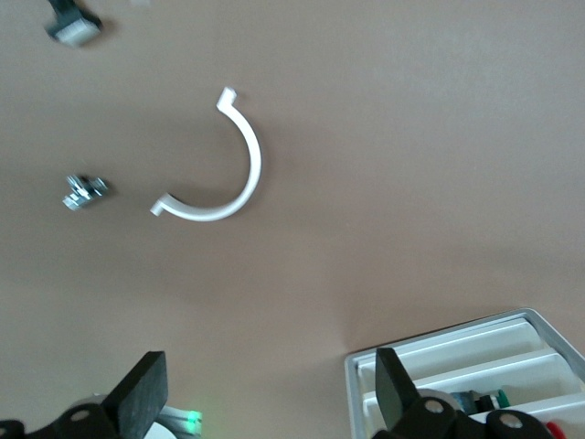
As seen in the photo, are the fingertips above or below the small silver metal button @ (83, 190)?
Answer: below
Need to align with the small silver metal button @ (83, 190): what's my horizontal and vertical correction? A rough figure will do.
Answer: 28 centimeters left, 8 centimeters up
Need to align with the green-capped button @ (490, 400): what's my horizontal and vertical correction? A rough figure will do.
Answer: 26 centimeters right, 19 centimeters down
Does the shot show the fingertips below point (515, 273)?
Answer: yes
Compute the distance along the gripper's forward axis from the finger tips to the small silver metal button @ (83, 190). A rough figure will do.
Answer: 32 centimeters
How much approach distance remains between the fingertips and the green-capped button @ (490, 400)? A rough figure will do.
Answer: 27 centimeters
